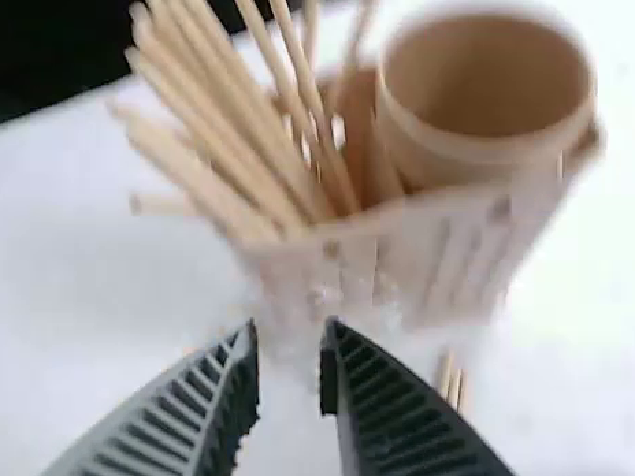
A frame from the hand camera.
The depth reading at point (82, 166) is 45.0 cm.
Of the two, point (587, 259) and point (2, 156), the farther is point (2, 156).
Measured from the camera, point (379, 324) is 36.8 cm away.
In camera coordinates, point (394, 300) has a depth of 33.2 cm.
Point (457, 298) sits 34.6 cm from the camera.
